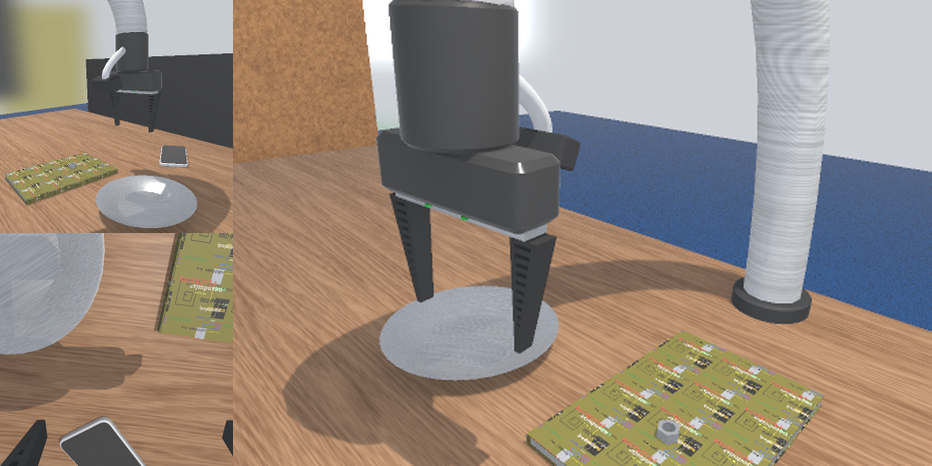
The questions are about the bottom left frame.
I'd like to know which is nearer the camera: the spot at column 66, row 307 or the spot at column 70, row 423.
The spot at column 66, row 307
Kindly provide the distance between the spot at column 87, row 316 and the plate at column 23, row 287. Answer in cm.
6.1 cm
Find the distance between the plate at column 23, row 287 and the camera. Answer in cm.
19.2 cm
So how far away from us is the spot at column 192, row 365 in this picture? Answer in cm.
22.6 cm
